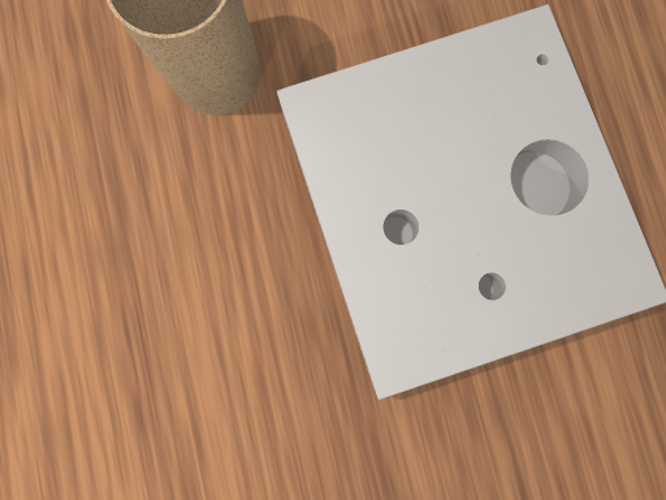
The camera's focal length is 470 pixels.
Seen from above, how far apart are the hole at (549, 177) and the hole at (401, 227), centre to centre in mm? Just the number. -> 79
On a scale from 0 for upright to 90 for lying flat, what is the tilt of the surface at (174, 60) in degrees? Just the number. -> 0
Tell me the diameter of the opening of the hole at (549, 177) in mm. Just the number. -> 39
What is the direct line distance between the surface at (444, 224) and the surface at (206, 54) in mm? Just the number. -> 135
